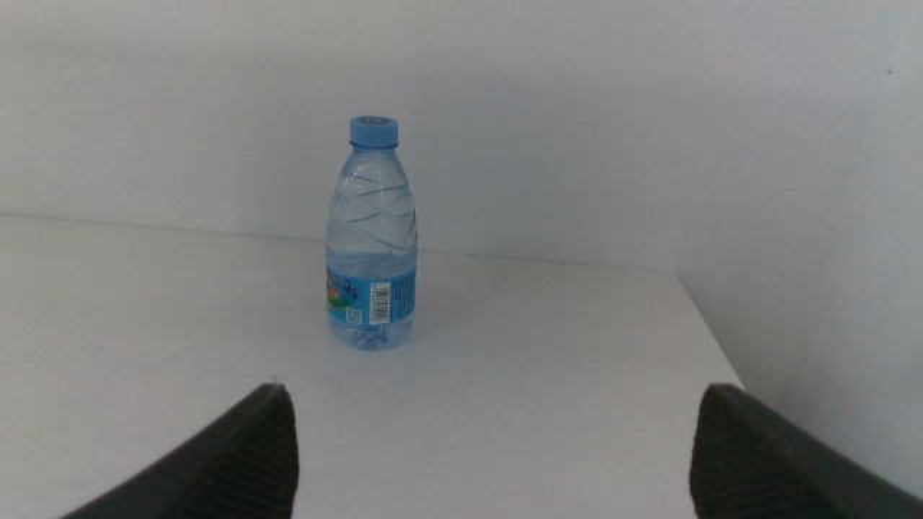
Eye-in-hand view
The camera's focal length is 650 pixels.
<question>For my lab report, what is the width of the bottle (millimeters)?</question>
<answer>63</answer>
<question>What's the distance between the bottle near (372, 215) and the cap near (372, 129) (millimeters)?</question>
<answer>58</answer>
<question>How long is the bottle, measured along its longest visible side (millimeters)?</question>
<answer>168</answer>
